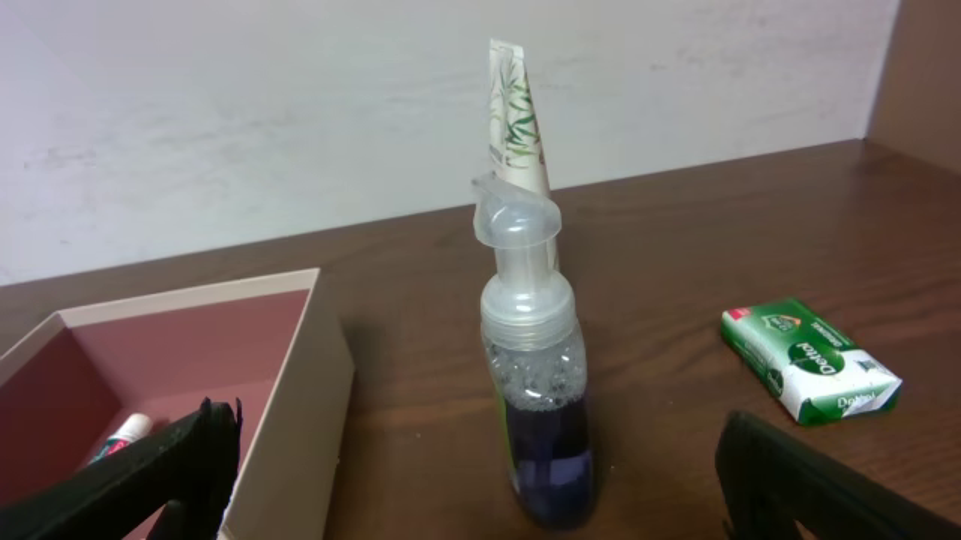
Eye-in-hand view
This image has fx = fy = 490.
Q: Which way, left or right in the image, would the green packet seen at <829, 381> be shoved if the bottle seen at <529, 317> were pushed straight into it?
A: right
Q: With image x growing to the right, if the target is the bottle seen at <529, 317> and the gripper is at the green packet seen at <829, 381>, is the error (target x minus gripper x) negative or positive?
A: negative
